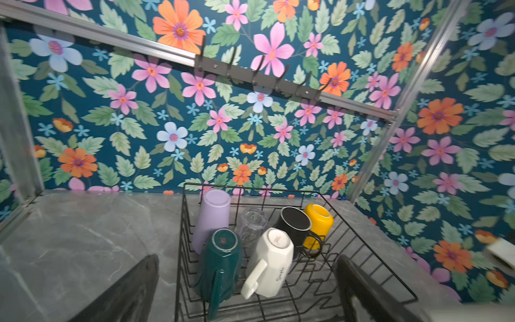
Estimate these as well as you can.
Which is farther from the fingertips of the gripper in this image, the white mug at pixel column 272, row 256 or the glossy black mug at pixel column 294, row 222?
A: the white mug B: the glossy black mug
B
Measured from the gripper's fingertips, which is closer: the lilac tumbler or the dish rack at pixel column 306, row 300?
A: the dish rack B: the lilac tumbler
B
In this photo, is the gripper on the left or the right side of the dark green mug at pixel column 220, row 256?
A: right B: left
A
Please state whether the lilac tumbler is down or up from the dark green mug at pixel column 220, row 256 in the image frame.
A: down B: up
B
